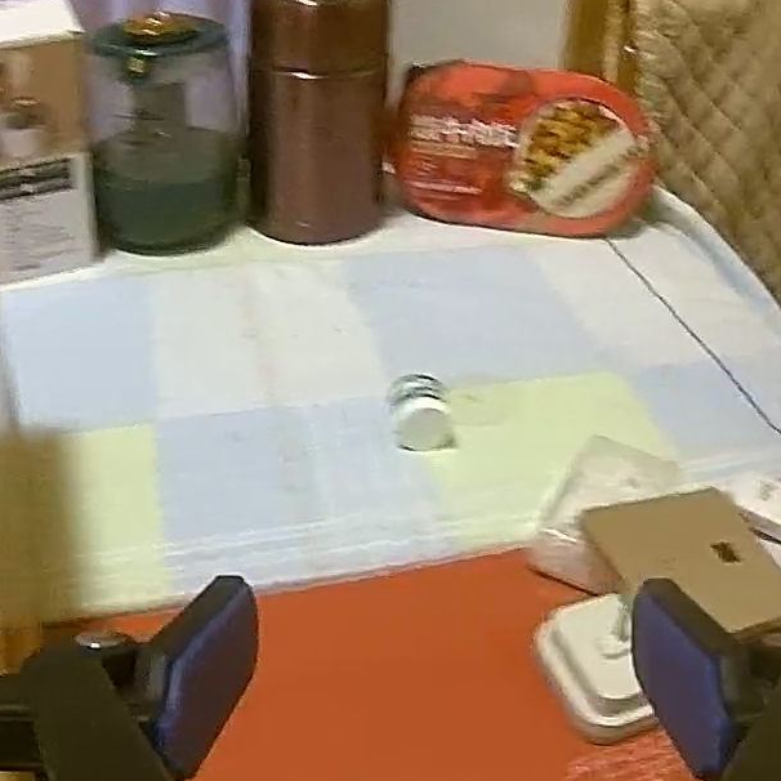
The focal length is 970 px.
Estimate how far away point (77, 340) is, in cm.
60.6
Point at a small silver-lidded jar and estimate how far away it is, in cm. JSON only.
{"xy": [423, 414], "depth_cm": 53.5}
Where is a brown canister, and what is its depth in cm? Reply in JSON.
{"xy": [320, 111], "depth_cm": 68.9}
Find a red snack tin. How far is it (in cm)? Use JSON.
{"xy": [526, 150], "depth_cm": 75.4}
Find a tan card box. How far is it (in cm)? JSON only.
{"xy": [700, 556], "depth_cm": 44.0}
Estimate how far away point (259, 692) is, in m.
0.398
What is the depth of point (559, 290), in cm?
70.9
